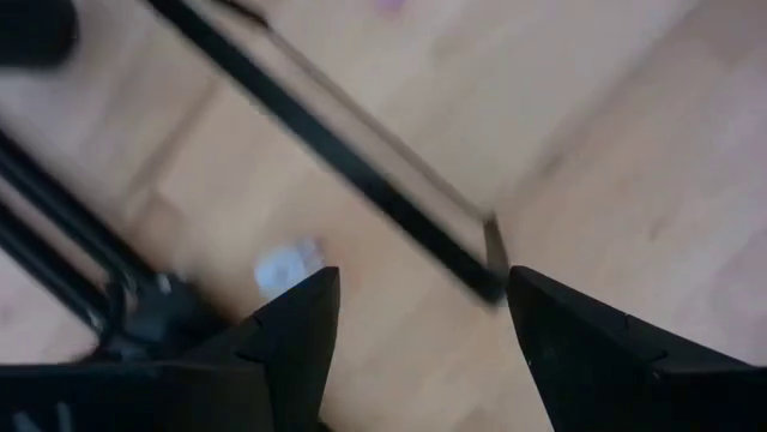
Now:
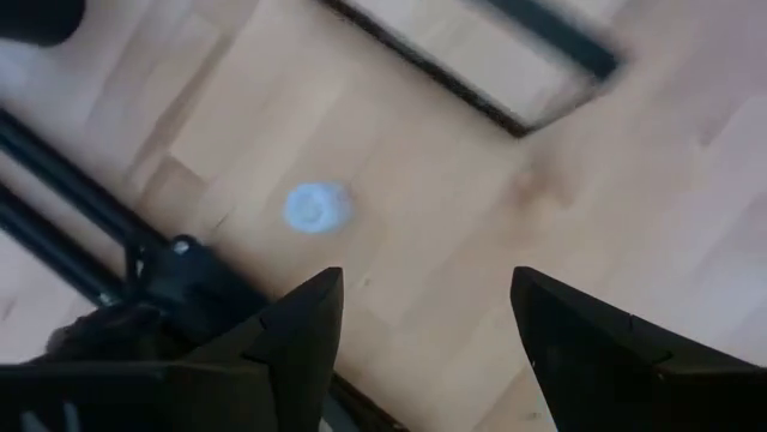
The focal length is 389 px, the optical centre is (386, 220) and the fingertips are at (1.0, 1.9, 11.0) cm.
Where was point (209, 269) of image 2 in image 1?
[187, 304]
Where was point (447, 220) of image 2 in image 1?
[413, 278]
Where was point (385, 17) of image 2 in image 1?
[365, 102]
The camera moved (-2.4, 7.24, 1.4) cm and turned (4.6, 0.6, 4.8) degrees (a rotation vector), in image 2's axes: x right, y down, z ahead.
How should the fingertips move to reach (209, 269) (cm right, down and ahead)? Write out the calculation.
In image 1: (187, 304)
Lens distortion: small
Without the rotation = (187, 304) rotated by (-4.6, -0.6, -4.8) degrees = (187, 355)
Shift in y = 355 - 269 = 86 px
Pixels from centre = 355 - 220 = 135 px
Depth = (focal length × move down - pixels from centre × move ahead) / shift = (389 × 7.24 - 135 × 1.4) / 86 = (2816.36 - 189) / 86 = 2627.36 / 86 = 30.6 cm
Right of the camera ≈ -14.1 cm
Down from the camera ≈ 3.9 cm
From the fingertips = (right, down, depth) - fingertips = (-14.1, 3.9, 30.6) - (1.0, 1.9, 11.0) = (-15.1, 2.0, 19.6) cm
Between the fingers? no
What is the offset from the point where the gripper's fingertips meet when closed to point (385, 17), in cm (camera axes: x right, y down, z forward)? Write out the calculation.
In image 1: (365, 102)
Lens distortion: small
Without the rotation = (365, 102) rotated by (-4.6, -0.6, -4.8) degrees = (353, 138)
Shift in y = 138 - 17 = 121 px
Pixels from centre = 138 - 220 = -82 px
Depth = (focal length × move down - pixels from centre × move ahead) / shift = (389 × 7.24 - (-82) × 1.4) / 121 = (2816.36 - (-114.8)) / 121 = 2931.16 / 121 = 24.2 cm
Right of the camera = (x - centre x) × depth / focal length = (385 - 386) × 24.2 / 389 = -0.1 cm
Down from the camera = (y - centre y) × depth / focal length = (17 - 220) × 24.2 / 389 = -12.6 cm
From the fingertips = (right, down, depth) - fingertips = (-0.1, -12.6, 24.2) - (1.0, 1.9, 11.0) = (-1.1, -14.5, 13.2) cm
Between the fingers? no
